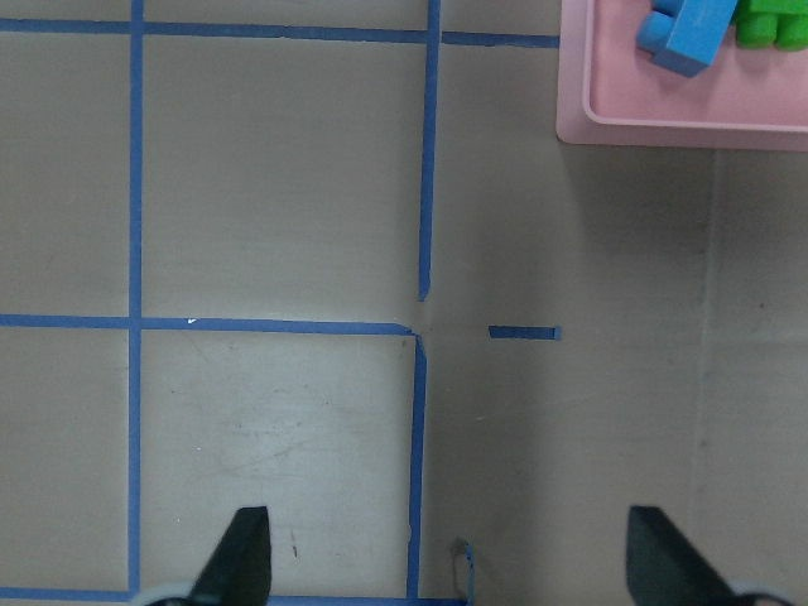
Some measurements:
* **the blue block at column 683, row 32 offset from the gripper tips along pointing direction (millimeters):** 311
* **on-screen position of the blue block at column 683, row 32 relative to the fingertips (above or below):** above
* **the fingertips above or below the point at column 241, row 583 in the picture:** above
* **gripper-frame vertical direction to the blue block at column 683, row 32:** up
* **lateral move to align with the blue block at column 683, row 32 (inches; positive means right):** 7.6
